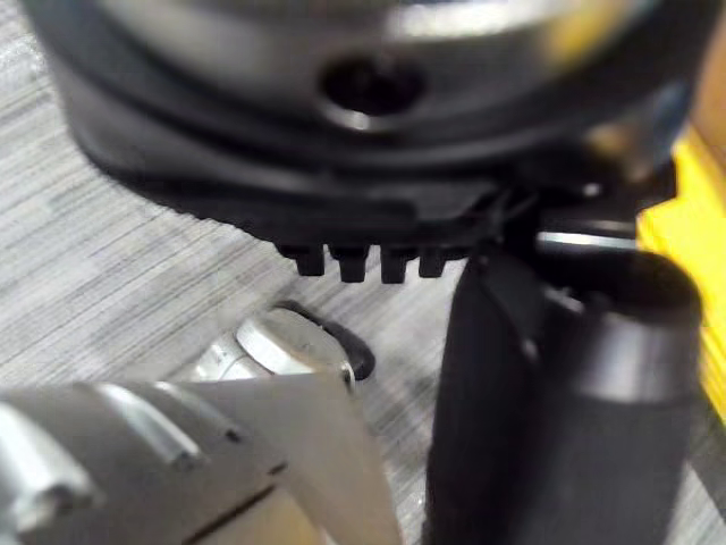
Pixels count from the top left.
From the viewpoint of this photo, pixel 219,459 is nine centimetres away.
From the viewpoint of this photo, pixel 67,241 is fifty-four centimetres away.
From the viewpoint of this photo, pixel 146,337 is fifty-two centimetres away.
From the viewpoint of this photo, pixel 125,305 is fifty-three centimetres away.
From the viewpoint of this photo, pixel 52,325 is fifty-one centimetres away.
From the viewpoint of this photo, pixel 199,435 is nine centimetres away.
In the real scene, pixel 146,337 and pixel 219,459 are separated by fifty-three centimetres, point to point.
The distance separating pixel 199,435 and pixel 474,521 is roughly seven centimetres.
